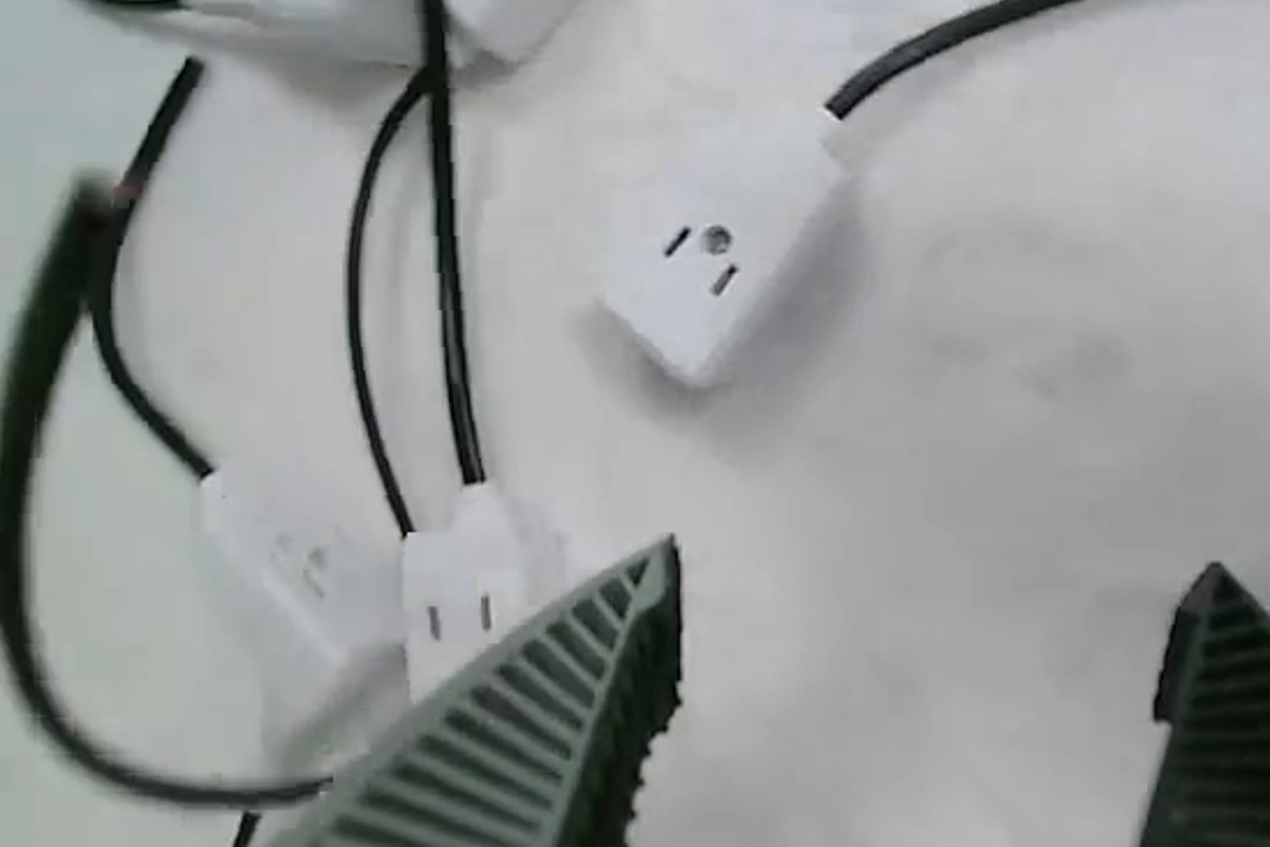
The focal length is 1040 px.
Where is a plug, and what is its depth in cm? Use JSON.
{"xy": [727, 232], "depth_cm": 19.5}
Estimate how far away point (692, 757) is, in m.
0.215
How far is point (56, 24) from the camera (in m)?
0.288
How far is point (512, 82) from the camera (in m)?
0.238
